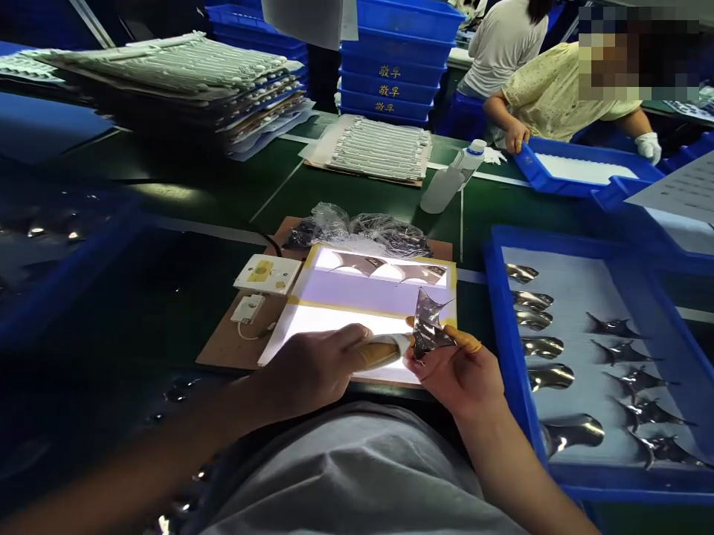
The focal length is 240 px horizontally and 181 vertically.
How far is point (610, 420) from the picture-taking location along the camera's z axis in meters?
0.357

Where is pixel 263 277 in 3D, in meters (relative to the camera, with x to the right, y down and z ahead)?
(-0.156, 0.024, 0.426)

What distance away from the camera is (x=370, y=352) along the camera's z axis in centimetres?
22.7

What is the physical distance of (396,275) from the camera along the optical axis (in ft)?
1.476

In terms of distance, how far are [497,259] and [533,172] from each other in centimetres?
58.9

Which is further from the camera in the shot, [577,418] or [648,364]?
[648,364]

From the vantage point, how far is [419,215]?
673 millimetres

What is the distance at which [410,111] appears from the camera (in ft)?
3.019

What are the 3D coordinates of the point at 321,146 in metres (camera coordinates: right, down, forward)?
(-0.110, -0.508, 0.765)

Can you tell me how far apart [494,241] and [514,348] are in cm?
28.3

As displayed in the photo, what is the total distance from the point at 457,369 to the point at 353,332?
146 millimetres

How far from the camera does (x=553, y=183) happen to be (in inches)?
26.60

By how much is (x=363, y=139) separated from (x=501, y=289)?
31.24 inches

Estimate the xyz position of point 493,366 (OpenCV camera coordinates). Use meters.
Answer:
(0.155, 0.150, 0.255)

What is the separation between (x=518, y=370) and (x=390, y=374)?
7.66 inches

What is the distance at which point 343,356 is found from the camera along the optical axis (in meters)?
0.225

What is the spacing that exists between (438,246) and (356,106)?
35.15 inches

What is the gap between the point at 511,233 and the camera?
490 mm

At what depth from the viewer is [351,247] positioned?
0.462 metres
